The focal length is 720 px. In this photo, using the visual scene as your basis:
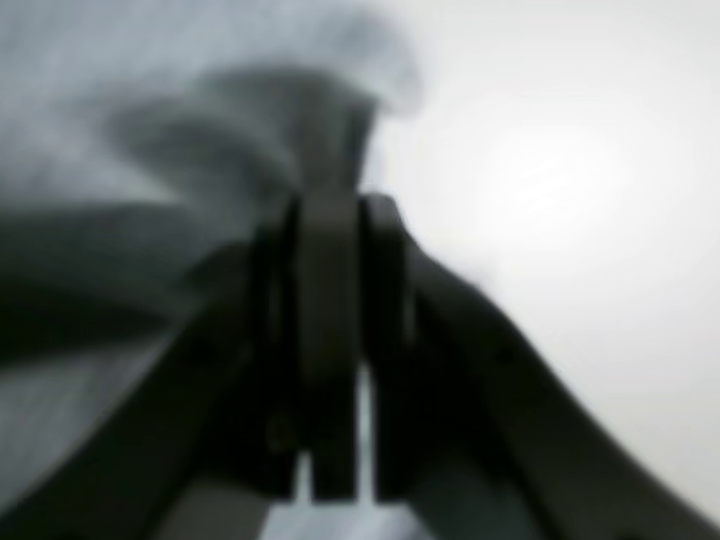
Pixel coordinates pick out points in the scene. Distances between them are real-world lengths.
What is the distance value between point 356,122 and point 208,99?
0.04 metres

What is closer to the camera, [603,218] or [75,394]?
[75,394]

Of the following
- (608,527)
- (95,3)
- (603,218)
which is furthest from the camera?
(603,218)

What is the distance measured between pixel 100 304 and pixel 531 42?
155 millimetres

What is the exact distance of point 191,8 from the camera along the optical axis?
169mm

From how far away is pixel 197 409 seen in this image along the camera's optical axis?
7.6 centimetres

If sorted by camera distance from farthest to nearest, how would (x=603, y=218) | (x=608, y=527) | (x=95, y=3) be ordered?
(x=603, y=218), (x=95, y=3), (x=608, y=527)

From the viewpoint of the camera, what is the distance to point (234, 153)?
0.573 ft

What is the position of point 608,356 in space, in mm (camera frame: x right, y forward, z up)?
(87, 252, -31)

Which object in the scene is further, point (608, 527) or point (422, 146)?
point (422, 146)

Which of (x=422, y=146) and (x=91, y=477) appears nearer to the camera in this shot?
(x=91, y=477)

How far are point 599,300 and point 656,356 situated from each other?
35mm

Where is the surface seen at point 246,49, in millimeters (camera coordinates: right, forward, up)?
(-27, 176, 53)

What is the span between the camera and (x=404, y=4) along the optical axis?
8.28 inches

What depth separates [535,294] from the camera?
0.24 meters

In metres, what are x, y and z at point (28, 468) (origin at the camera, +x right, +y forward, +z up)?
(-0.073, 0.157, -0.044)

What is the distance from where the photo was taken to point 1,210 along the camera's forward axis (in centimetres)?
15.3

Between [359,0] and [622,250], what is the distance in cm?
12.4

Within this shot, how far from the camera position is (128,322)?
0.17 meters

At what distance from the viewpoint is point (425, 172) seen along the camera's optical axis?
21.5 centimetres

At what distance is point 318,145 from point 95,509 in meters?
0.14

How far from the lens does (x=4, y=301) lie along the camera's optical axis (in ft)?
0.51
